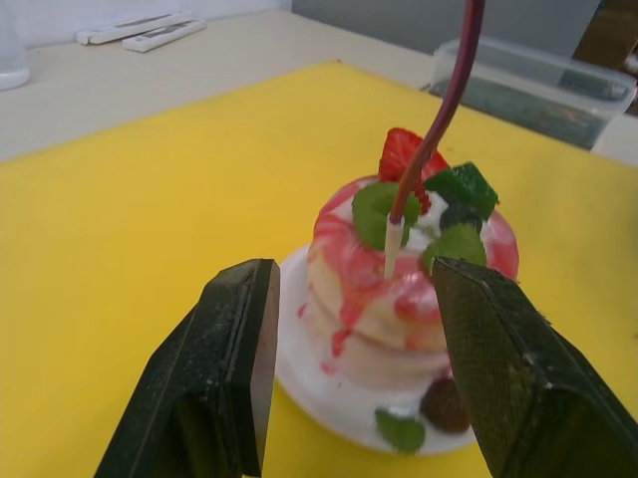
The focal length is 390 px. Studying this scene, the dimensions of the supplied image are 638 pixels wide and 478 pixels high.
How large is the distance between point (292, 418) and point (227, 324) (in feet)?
0.32

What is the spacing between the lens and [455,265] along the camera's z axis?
88 mm

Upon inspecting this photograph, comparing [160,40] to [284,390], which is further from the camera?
[160,40]

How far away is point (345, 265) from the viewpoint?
13.1cm

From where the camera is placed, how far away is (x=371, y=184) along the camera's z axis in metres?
0.14

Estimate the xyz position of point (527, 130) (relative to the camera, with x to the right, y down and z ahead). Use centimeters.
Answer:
(21.9, -11.5, 41.5)

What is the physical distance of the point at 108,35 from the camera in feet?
1.64

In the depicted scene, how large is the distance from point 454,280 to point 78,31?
23.47 inches

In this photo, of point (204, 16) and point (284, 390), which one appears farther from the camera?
point (204, 16)

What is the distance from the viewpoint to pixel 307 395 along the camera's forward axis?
0.15m

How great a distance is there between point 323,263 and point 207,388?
0.287 feet

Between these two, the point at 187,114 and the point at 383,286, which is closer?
the point at 383,286

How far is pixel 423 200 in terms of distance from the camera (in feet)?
0.41

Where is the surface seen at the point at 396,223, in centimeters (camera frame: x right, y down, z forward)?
(2.2, -0.5, 11.4)

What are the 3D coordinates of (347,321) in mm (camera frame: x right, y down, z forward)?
(9, 29, 140)

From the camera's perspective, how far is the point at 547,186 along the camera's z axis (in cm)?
32.5

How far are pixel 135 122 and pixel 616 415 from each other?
359 mm

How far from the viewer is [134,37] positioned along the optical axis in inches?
21.13

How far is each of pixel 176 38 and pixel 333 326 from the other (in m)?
0.55

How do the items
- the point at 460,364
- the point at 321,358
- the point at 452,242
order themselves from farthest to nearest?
1. the point at 321,358
2. the point at 452,242
3. the point at 460,364

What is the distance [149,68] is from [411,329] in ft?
1.48

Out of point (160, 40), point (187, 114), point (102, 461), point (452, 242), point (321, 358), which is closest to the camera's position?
point (102, 461)

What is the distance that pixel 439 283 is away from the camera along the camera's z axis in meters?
0.10
